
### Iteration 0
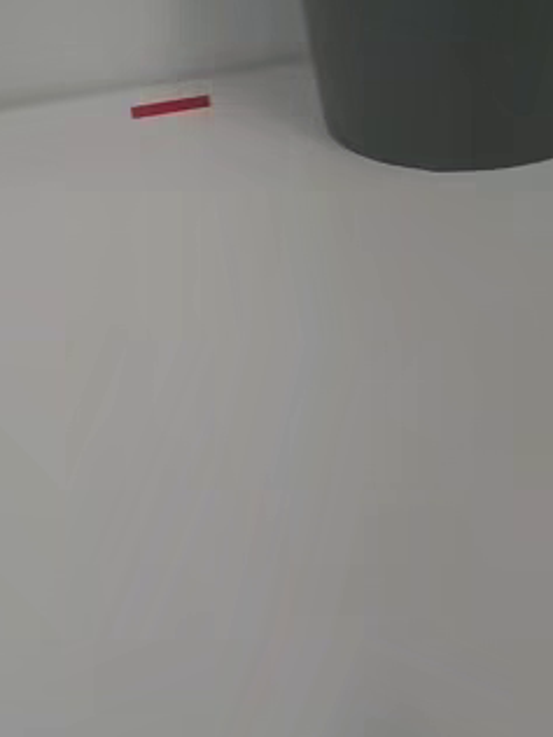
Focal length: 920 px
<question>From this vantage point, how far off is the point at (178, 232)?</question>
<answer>432 mm.</answer>
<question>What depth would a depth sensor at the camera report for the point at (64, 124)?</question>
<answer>560 mm.</answer>
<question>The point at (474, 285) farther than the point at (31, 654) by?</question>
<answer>126 mm.</answer>

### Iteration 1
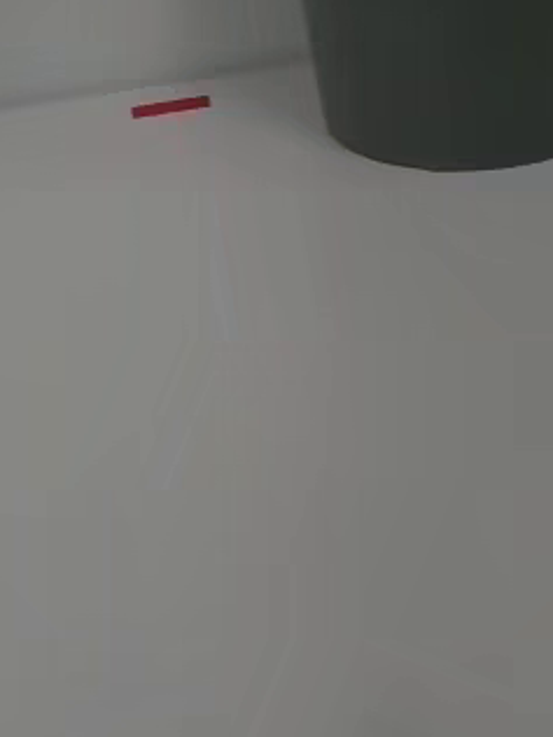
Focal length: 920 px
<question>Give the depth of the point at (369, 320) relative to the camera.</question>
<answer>353 mm.</answer>
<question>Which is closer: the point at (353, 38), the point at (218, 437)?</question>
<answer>The point at (218, 437).</answer>
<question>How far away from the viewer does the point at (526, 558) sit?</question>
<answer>241 mm.</answer>
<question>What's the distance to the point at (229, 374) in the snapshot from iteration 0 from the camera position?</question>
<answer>335 mm.</answer>
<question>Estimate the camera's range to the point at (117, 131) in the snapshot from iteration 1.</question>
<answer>540 mm.</answer>
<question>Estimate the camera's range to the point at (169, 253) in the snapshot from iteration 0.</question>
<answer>417 mm.</answer>
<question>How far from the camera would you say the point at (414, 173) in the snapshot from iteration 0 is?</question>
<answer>450 mm.</answer>
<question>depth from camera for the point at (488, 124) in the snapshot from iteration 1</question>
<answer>432 mm.</answer>
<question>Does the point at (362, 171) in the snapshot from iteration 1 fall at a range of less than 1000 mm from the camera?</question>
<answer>Yes.</answer>
